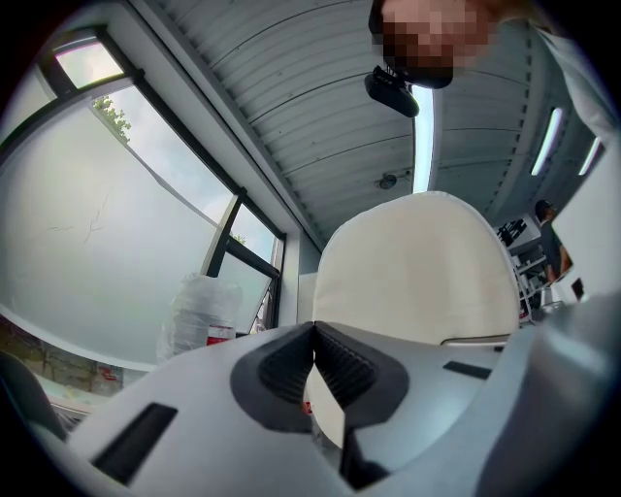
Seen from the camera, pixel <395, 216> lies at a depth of 18.0 centimetres.
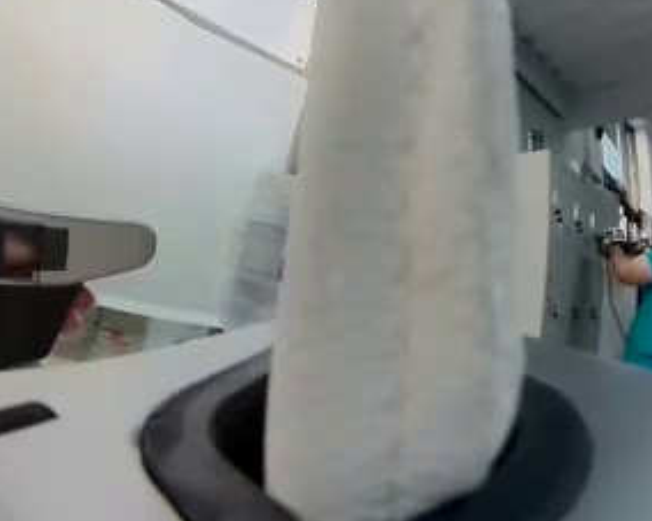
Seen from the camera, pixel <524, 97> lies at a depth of 201.9 centimetres.
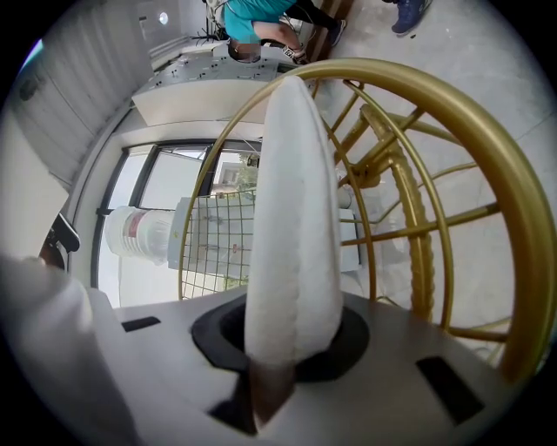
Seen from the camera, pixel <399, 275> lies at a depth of 35.7 centimetres.
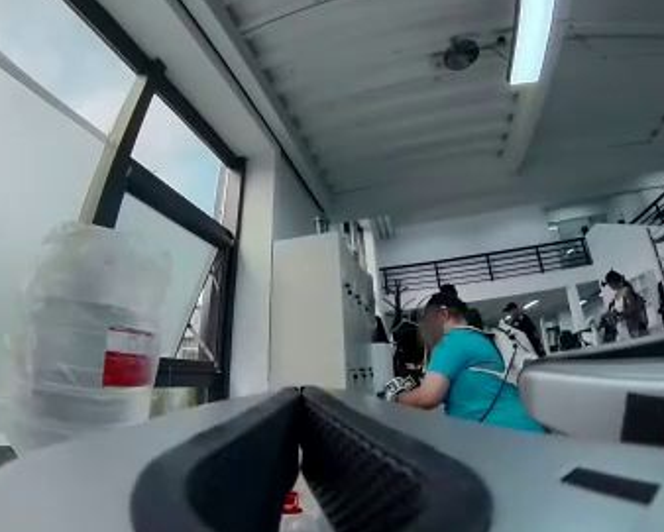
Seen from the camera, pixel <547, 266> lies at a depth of 756.4 centimetres.
